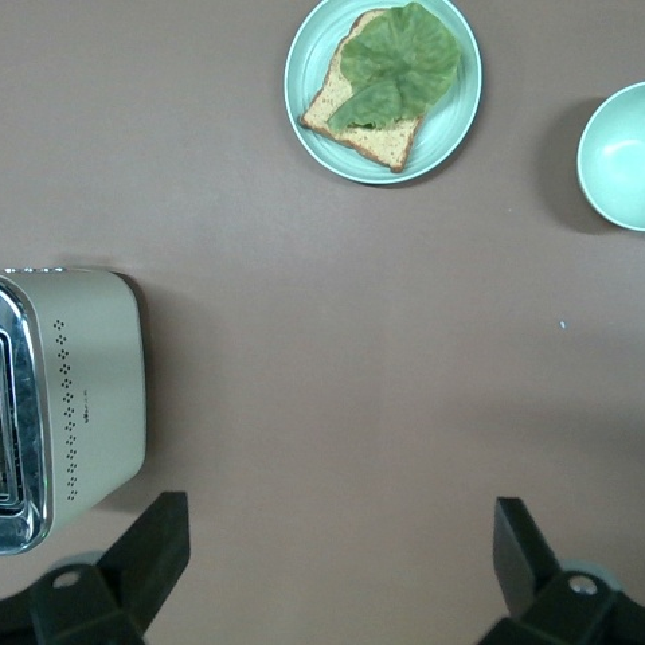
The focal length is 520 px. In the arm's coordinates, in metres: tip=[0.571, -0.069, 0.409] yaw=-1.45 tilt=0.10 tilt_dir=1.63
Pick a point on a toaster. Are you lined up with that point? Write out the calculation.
Toaster: pixel (43, 415)
Going straight down, the gripper lands at: (405, 353)
Gap right in the image ~ -0.303 m
Gap up in the image ~ -0.030 m
Image right, in the arm's axes = (cos(yaw), sin(yaw)) = (cos(-1.45), sin(-1.45)) = (0.121, -0.993)
Image up, in the arm's axes = (-sin(yaw), cos(yaw)) = (0.993, 0.121)
Move = gap right * image right + gap up * image up = -0.303 * (0.121, -0.993) + (-0.030) * (0.993, 0.121) = (-0.066, 0.297) m
New position = tip + move = (0.571, -0.069) + (-0.066, 0.297) = (0.505, 0.228) m
Distance to move = sqrt((-0.066)**2 + 0.297**2) = 0.304 m
Lined up (within 0.02 m)? 0.304 >= 0.02, so no
